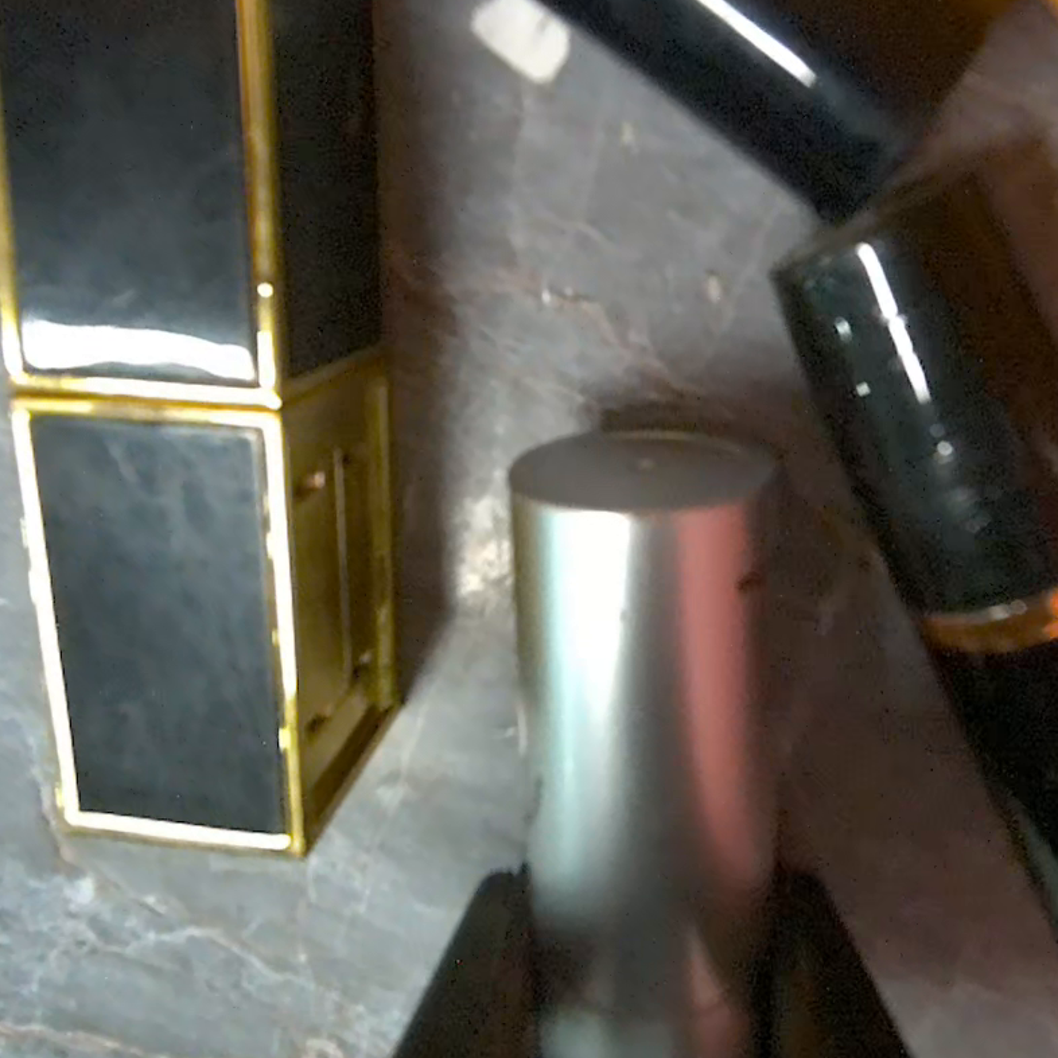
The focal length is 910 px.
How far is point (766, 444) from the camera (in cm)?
8.8
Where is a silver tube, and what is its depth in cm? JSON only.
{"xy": [630, 508], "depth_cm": 7.0}
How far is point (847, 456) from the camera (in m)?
0.074
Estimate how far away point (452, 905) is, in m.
0.104
